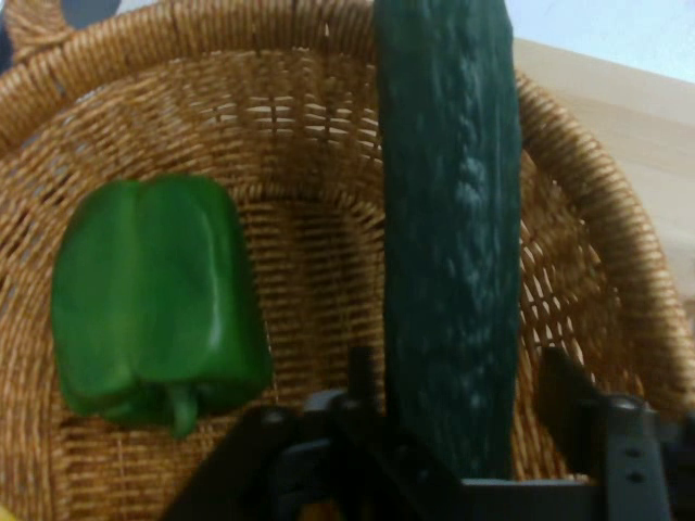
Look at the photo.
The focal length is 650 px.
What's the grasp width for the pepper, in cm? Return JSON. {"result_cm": 6.7}
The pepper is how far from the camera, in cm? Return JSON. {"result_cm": 21.1}
